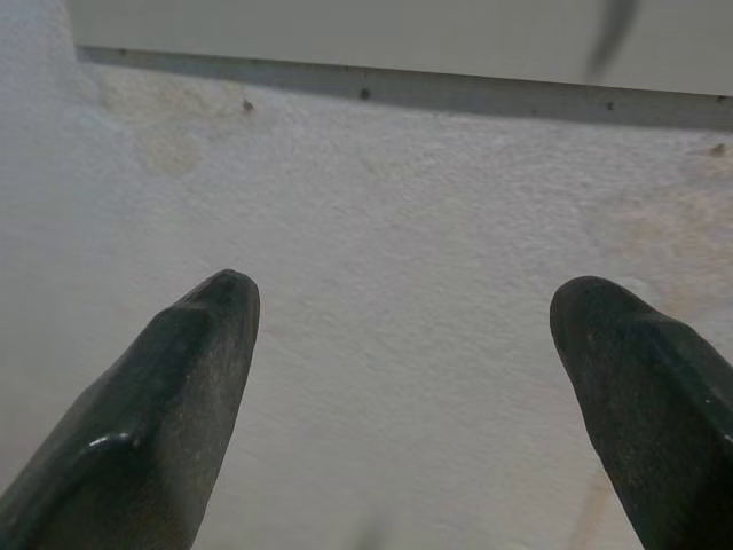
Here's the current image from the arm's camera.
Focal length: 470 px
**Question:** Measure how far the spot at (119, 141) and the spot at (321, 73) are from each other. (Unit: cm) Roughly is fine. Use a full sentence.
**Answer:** As the crow flies, the spot at (119, 141) to the spot at (321, 73) is 12 cm.

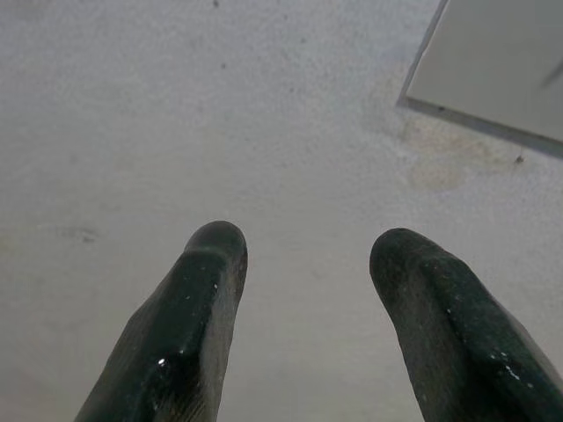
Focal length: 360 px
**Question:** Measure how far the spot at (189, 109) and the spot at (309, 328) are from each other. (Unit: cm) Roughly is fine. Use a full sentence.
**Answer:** As the crow flies, the spot at (189, 109) to the spot at (309, 328) is 19 cm.

